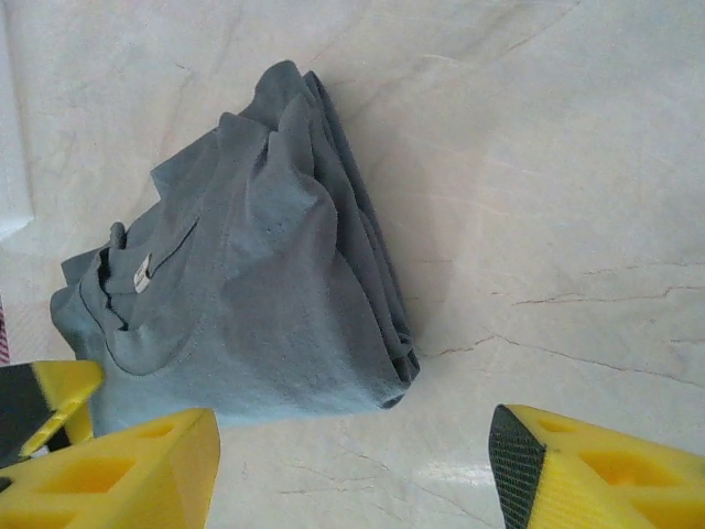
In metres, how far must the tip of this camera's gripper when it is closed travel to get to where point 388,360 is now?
0.076

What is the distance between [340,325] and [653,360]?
0.352 feet

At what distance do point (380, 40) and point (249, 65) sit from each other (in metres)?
0.093

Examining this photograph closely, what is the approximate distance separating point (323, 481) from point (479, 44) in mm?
230

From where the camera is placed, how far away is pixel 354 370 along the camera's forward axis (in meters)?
0.163

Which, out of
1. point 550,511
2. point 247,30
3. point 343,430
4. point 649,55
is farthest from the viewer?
point 247,30

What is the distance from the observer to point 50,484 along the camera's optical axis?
0.064 m

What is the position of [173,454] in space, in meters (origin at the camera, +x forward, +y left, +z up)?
(0.073, 0.029, -0.032)

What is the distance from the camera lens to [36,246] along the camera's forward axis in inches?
19.73

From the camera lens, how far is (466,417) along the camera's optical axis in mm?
186

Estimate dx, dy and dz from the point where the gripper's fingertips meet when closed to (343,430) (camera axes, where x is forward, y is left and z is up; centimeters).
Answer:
(13.7, 0.4, -5.2)

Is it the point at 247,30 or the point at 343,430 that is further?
the point at 247,30

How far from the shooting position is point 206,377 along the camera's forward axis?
206 mm

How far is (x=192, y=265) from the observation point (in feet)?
0.697

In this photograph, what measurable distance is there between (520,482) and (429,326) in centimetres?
11.6

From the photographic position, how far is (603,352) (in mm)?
152

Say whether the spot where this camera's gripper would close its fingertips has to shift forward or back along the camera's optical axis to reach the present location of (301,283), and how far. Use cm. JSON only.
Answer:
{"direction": "forward", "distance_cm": 7.7}

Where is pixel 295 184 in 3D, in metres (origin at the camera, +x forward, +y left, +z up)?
(0.165, 0.020, 0.031)

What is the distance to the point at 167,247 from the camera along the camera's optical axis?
0.773ft

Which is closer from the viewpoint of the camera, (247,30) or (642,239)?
(642,239)

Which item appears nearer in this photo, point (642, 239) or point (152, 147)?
point (642, 239)

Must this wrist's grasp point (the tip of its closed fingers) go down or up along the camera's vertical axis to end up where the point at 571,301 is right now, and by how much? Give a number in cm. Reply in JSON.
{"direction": "up", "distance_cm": 2.2}

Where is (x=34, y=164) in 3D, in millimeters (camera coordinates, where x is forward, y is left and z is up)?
(486, 354, 115)

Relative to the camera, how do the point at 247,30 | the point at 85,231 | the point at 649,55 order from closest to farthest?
the point at 649,55 → the point at 247,30 → the point at 85,231

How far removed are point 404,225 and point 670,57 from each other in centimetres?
10.9

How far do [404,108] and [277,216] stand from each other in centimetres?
7.7

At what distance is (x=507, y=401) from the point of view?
17.5cm
